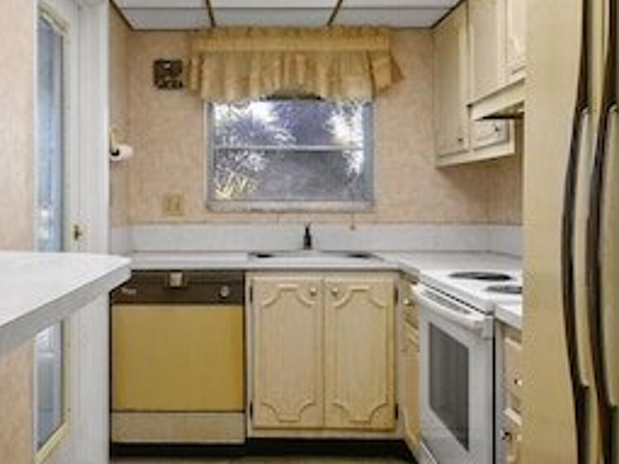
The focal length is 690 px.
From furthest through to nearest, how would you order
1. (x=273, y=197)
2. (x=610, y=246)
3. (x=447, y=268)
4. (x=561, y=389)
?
(x=273, y=197) → (x=447, y=268) → (x=561, y=389) → (x=610, y=246)

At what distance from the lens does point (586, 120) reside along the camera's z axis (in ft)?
4.04

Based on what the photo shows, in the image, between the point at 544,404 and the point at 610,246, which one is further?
the point at 544,404

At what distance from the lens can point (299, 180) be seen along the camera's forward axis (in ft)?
13.2

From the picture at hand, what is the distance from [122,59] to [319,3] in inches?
44.2

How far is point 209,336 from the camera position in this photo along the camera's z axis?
3.34 m

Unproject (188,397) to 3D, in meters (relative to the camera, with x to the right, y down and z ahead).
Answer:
(-0.61, 0.81, 3.32)

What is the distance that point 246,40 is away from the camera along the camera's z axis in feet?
12.4

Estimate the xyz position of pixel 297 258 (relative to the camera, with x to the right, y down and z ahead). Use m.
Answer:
(-0.08, 0.14, 3.59)

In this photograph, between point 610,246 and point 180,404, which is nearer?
point 610,246

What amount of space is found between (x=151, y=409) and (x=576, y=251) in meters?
2.55

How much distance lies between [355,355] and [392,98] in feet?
4.97

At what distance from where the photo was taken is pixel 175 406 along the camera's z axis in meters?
3.31

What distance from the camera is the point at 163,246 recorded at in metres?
3.90

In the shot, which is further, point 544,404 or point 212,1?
point 212,1

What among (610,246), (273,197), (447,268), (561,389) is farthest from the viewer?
(273,197)

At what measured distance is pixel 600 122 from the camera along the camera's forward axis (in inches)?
45.8

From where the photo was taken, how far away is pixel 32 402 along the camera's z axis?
2.10 metres

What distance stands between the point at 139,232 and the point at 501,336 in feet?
7.95

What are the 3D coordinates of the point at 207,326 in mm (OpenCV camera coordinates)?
(-515, 464, 3340)

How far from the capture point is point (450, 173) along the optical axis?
13.3 ft

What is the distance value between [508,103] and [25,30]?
73.0 inches

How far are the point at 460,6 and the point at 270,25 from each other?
0.98 meters
